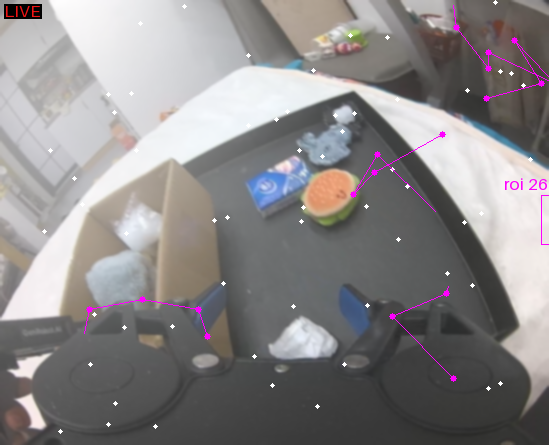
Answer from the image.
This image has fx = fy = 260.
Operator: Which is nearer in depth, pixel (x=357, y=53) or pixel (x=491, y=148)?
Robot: Pixel (x=491, y=148) is in front.
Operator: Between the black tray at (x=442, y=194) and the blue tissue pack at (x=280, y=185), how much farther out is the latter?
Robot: 7.0 centimetres behind.
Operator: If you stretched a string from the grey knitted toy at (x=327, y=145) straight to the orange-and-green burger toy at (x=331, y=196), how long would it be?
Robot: My estimate is 8.0 centimetres.
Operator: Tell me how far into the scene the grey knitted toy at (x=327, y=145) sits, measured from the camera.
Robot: About 26.9 centimetres.
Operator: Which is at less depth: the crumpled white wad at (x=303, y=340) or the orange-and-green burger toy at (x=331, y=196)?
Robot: The crumpled white wad is the nearer one.
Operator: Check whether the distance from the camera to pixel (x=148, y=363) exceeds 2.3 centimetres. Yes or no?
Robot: yes
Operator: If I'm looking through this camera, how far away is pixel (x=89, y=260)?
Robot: Its depth is about 22.5 centimetres.
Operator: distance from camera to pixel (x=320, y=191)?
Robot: I'd estimate 22.7 centimetres.
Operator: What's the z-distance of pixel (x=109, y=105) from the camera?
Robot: Maybe 126.9 centimetres.
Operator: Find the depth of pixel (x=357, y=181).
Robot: I'd estimate 23.3 centimetres.
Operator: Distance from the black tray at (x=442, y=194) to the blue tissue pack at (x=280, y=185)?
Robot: My estimate is 15.7 centimetres.
